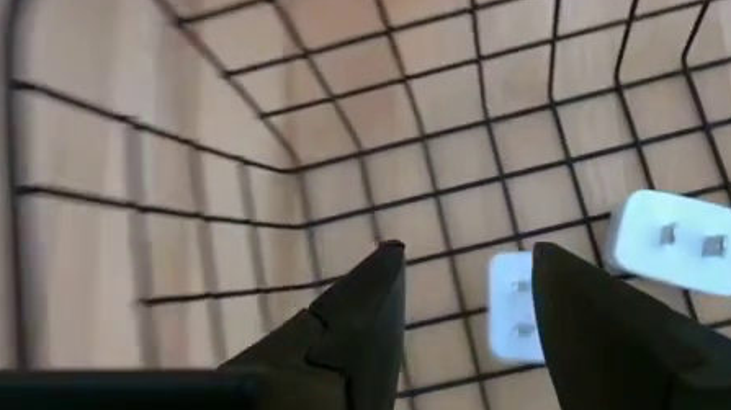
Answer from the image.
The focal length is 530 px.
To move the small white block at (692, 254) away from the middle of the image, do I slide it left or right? Right.
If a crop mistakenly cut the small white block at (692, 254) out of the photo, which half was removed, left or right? Right.
